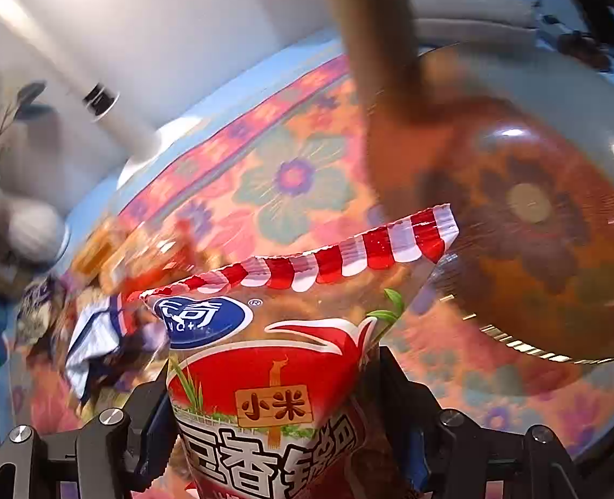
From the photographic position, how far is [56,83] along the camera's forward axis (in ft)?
1.043

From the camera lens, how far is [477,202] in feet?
0.800

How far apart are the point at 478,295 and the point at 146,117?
0.486 m

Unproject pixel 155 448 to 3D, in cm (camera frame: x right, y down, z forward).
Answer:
(-3.8, 5.1, 6.8)

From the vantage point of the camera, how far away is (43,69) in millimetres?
290

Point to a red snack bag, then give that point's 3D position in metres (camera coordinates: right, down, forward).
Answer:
(281, 391), at (-0.005, 0.032, 0.071)

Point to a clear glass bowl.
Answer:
[549, 239]

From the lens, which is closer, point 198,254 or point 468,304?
point 468,304

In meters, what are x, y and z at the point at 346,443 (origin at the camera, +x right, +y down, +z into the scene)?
(0.012, 0.053, 0.081)

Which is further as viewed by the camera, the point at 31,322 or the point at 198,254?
the point at 31,322

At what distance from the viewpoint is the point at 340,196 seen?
0.944ft

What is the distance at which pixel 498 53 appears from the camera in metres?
0.227

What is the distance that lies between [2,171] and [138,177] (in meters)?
0.264

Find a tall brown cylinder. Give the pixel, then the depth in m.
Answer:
(372,14), 0.193 m

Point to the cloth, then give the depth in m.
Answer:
(306,176), 0.310 m

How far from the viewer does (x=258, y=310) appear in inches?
3.55

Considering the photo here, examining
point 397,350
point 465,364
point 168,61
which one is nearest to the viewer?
point 465,364

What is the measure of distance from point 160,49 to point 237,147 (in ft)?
0.689

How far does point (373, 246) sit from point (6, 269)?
1.948 ft

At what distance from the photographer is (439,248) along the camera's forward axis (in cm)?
10.1

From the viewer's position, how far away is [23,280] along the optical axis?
16.53 inches
